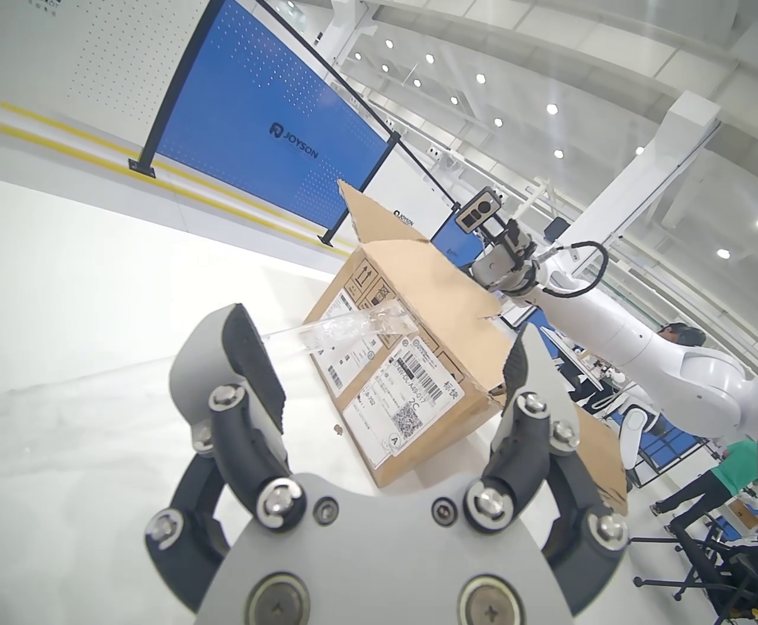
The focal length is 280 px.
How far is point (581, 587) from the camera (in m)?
0.06
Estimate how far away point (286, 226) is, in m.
2.40
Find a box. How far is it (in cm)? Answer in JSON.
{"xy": [411, 396], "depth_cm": 29.4}
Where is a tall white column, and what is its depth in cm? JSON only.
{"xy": [683, 133], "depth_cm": 312.2}
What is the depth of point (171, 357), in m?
0.26
